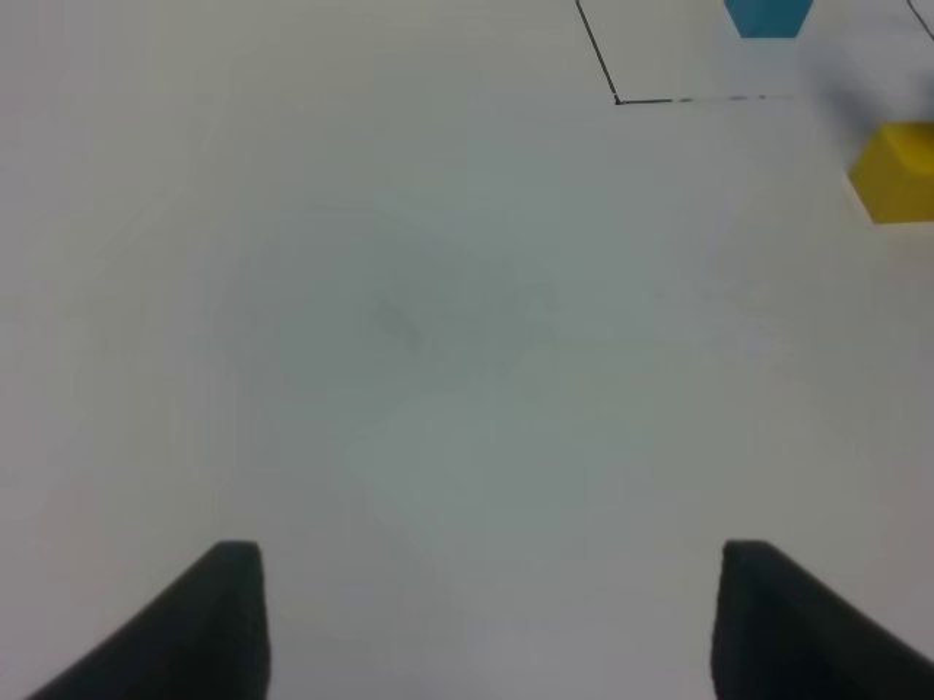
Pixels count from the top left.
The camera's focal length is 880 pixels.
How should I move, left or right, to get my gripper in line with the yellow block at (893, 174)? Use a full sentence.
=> Relative to the end effector, the yellow block at (893, 174) falls on the right.
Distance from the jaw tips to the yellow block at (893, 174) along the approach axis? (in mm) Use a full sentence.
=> The approach depth from the fingertips to the yellow block at (893, 174) is about 364 millimeters.
